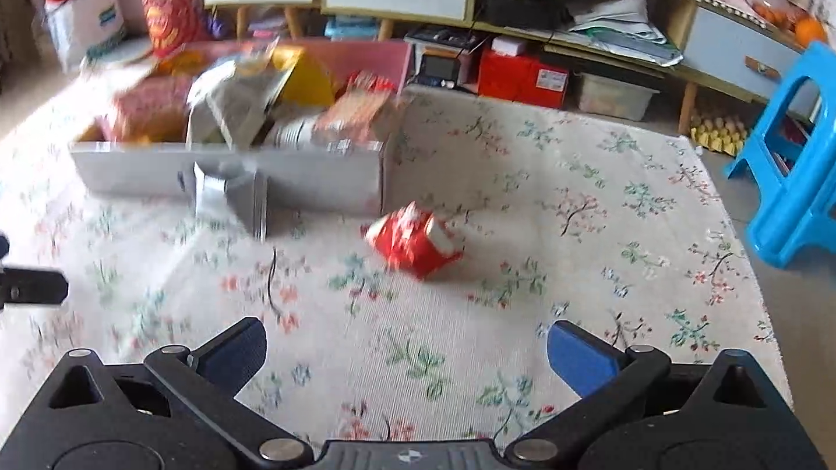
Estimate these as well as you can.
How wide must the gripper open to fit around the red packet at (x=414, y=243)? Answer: 3.6 centimetres
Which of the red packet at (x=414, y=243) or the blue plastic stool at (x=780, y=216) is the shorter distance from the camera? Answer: The red packet
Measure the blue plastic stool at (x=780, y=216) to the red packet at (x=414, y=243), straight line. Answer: 88.0 centimetres
